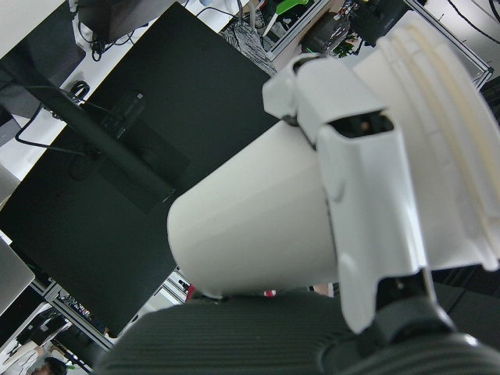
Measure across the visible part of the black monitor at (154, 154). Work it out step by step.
Actual size ≈ 51.1 cm
Opposite edges: (55, 278), (238, 51)
Size in pixels = √((238 - 55)² + (278 - 51)²) = 292 px
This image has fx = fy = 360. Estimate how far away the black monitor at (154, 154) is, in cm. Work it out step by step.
Depth = focal length · actual size / size in pixels = 360 · 51.1 / 292 = 63.0 cm
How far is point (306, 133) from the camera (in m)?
0.100
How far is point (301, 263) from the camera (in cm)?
11.1
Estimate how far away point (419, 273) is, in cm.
7.4
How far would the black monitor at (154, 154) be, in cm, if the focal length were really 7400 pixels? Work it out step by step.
Depth = focal length · actual size / size in pixels = 7400 · 51.1 / 292 = 1295.0 cm
